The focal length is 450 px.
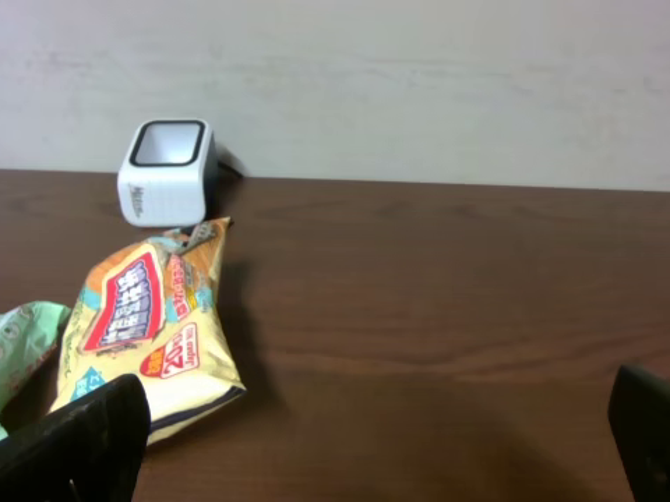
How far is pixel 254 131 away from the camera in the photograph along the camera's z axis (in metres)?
0.590

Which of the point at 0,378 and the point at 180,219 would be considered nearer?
the point at 0,378

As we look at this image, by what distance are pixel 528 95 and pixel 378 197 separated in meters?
0.219

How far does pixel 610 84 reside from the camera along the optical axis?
51.1cm

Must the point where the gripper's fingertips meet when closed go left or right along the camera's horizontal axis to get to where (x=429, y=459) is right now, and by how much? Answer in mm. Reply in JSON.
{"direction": "right", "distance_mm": 47}

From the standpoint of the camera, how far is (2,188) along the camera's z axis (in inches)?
23.86

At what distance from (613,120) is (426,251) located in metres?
0.312

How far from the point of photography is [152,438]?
0.243 m

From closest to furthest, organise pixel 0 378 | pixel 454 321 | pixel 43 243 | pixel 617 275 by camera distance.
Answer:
pixel 0 378
pixel 454 321
pixel 617 275
pixel 43 243

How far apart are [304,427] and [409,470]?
0.224ft

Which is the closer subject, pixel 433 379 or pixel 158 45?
pixel 433 379

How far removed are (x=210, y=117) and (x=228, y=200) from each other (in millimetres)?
112

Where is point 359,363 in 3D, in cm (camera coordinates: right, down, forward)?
(1.8, 8.0, 32.5)

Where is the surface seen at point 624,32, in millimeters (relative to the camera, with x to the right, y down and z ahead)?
(329, -248, 483)

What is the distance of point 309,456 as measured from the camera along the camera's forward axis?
0.264 m

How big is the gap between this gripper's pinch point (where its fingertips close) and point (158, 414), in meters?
0.174

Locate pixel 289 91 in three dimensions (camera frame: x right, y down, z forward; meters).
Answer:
(-0.054, -0.196, 0.559)

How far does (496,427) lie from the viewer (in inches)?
10.75

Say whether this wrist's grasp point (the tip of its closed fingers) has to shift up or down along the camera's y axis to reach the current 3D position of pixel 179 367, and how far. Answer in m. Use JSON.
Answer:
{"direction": "down", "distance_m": 0.027}

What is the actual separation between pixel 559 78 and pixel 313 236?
0.347 m

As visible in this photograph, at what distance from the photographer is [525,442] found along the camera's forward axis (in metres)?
0.263

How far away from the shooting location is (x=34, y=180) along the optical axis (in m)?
0.626

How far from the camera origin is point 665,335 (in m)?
0.335

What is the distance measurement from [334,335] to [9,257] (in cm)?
34.0

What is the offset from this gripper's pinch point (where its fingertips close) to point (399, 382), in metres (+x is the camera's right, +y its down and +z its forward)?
(0.037, 0.056, 0.213)

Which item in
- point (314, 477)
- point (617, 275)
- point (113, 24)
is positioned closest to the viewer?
point (314, 477)
